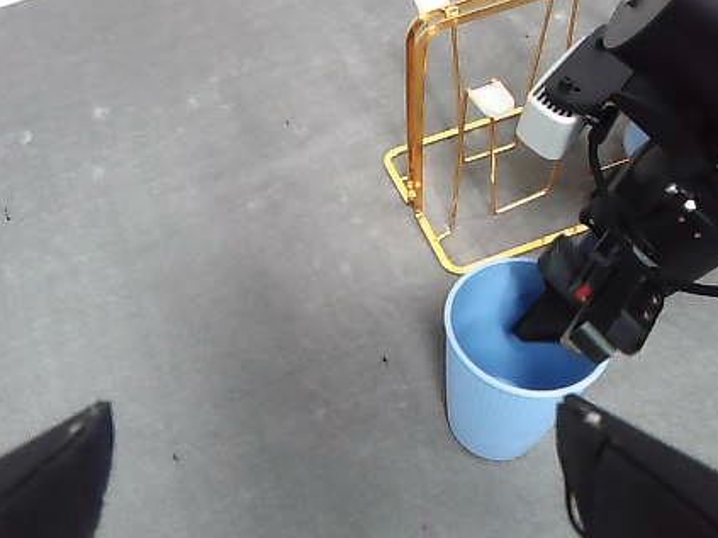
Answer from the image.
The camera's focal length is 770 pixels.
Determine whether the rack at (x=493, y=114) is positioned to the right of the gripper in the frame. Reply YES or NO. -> YES.
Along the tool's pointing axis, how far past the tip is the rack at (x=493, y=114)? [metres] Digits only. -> 0.328
